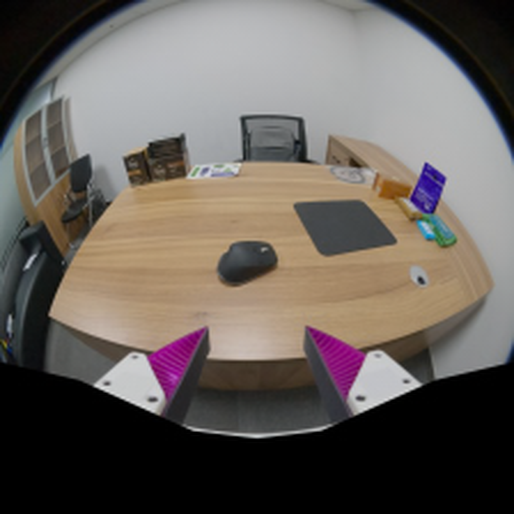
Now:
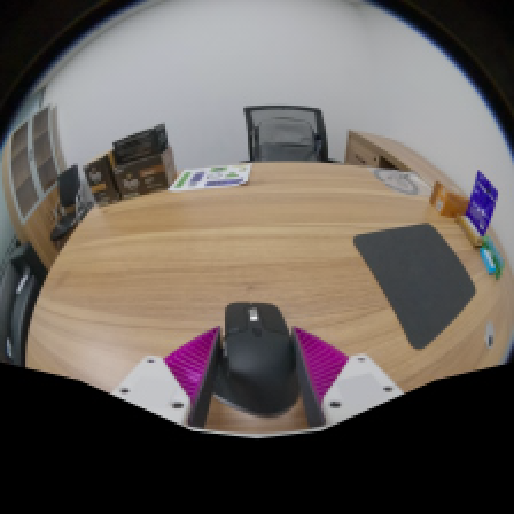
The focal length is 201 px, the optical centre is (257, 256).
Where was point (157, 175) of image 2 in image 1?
[179, 167]
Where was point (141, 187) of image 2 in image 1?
[167, 174]
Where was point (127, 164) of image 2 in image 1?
[158, 158]
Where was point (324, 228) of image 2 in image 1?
[278, 199]
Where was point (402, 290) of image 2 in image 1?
[318, 228]
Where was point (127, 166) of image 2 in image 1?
[158, 160]
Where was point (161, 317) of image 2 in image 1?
[188, 234]
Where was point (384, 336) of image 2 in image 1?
[300, 245]
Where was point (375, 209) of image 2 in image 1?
[316, 191]
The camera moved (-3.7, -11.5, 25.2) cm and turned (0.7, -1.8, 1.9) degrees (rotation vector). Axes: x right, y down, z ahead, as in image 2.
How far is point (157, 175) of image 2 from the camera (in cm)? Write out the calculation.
Match in image 1: (179, 167)
Lens distortion: too large to triangulate
Depth by eye: about 41.6 cm
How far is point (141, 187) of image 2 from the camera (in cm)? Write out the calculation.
Match in image 1: (167, 174)
Lens distortion: too large to triangulate
Depth by eye: about 42.7 cm
